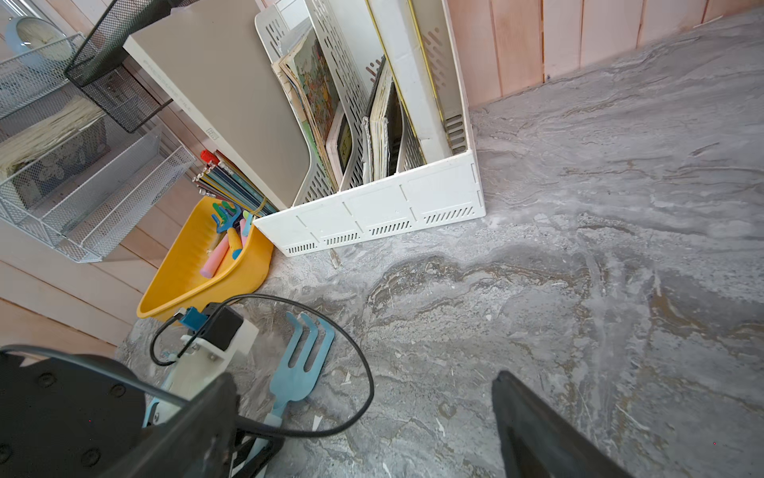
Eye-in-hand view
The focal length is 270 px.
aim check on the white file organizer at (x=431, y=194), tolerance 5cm no
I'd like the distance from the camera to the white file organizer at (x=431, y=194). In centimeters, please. 32.4
